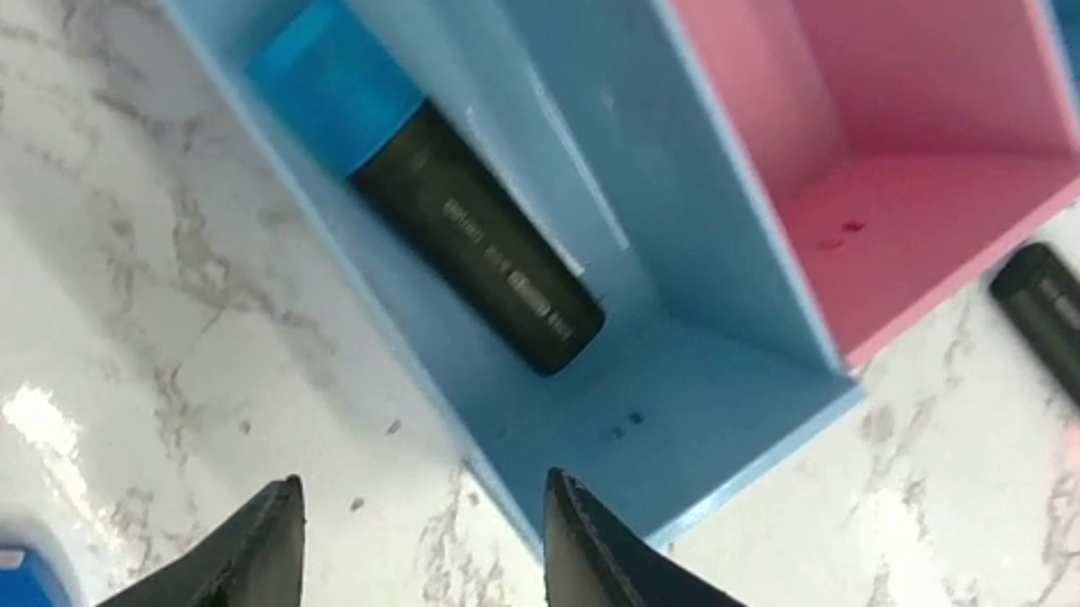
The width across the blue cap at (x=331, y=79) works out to 3.1 centimeters.
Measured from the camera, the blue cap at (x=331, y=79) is 19.2 centimeters away.
